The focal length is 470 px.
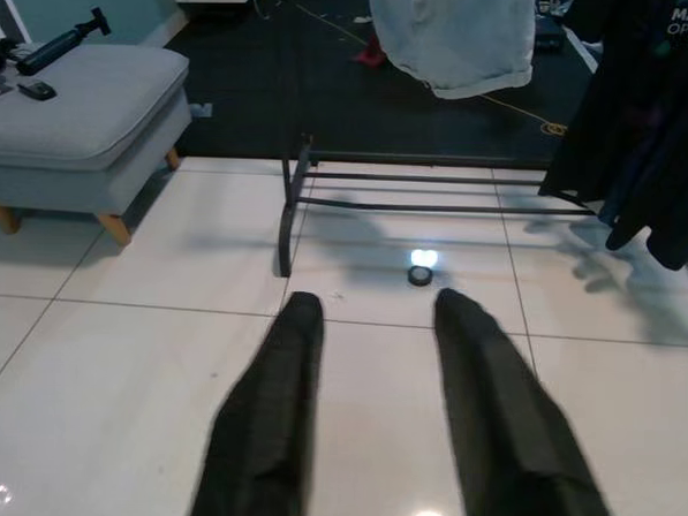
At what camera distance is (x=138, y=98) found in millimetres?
1103

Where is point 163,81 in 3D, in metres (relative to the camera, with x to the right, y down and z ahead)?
(-0.461, -0.451, 1.186)

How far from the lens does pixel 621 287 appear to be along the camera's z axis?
3.593ft

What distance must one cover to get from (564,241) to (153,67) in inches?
45.36

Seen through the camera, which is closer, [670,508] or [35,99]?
[670,508]

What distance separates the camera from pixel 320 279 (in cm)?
112.6

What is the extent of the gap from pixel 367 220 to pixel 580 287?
0.547 metres

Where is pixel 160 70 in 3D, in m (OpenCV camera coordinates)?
(-0.475, -0.485, 1.206)

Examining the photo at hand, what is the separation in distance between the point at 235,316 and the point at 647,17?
991 mm

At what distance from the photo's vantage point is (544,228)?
1243 millimetres

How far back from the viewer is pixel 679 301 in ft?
3.495

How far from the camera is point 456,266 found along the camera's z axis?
1144 mm

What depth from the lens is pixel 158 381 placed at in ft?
3.118

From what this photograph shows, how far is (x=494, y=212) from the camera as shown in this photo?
1231mm

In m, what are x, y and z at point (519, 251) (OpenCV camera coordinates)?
(0.440, -0.015, 1.178)

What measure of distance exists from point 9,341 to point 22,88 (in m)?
0.573

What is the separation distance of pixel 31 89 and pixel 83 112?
0.152m

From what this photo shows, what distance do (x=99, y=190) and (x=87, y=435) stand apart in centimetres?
51.0

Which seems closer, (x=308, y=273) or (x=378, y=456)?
(x=378, y=456)

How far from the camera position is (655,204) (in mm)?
920

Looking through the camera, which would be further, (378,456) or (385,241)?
(385,241)
